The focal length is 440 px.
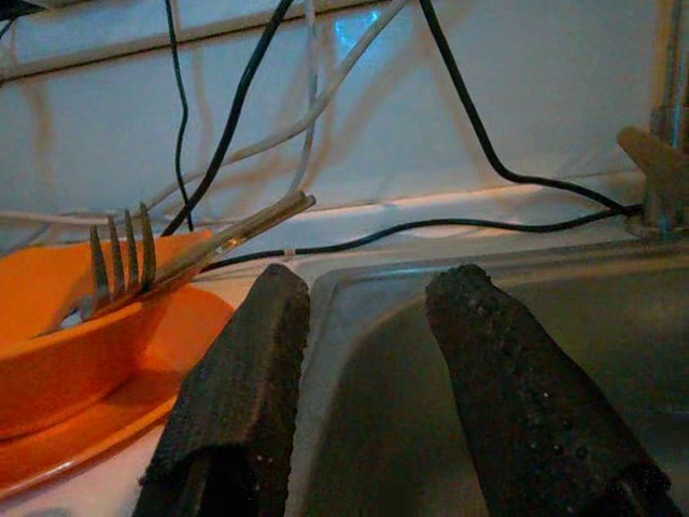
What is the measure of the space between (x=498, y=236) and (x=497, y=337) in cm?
30.8

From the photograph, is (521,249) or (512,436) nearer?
(512,436)

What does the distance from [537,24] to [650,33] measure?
0.078 m

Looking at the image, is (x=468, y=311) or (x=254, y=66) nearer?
(x=468, y=311)

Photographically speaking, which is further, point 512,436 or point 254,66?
point 254,66

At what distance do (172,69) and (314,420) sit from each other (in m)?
0.310

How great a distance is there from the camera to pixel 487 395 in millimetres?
75

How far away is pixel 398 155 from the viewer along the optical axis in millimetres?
374

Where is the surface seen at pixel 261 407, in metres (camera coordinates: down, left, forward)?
(0.022, 0.012, 0.062)

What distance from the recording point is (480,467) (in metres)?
0.076

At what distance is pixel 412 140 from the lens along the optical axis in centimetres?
36.6

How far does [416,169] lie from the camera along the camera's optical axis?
37.7cm

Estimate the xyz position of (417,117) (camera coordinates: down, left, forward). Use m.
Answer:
(-0.111, -0.059, 0.357)

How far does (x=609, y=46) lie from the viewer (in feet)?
1.037

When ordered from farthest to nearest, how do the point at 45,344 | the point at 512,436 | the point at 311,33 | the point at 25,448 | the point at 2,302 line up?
the point at 311,33 > the point at 2,302 > the point at 25,448 > the point at 45,344 > the point at 512,436

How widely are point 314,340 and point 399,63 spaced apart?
22.5 centimetres

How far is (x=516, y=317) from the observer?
0.076 metres

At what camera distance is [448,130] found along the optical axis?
357 millimetres

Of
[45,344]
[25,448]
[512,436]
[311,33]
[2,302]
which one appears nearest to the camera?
[512,436]

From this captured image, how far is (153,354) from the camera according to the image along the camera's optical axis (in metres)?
0.255

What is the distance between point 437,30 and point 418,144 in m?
0.110

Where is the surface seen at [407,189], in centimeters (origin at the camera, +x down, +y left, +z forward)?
(-5.7, -5.5, 38.6)
